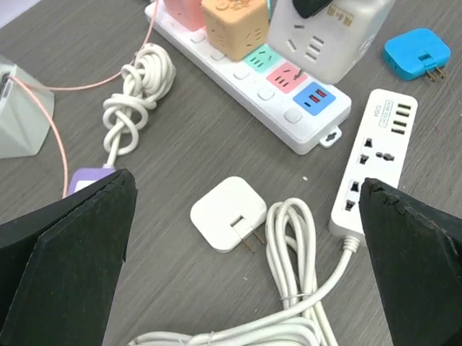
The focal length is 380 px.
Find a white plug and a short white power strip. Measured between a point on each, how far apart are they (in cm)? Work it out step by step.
White plug: at (231, 210), depth ≈ 35.9 cm
Short white power strip: at (376, 159), depth ≈ 35.5 cm
Gap in the image plane ≈ 14.6 cm
Depth gap = 35.9 - 35.5 = 0.4 cm
Straight-line distance = √(gap in the image plane² + depth gap²) = √(14.6² + 0.4²) = 14.6 cm
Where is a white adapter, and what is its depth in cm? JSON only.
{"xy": [324, 41], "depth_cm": 22.5}
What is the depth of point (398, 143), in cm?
36.2
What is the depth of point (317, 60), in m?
0.237
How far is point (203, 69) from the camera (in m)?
0.460
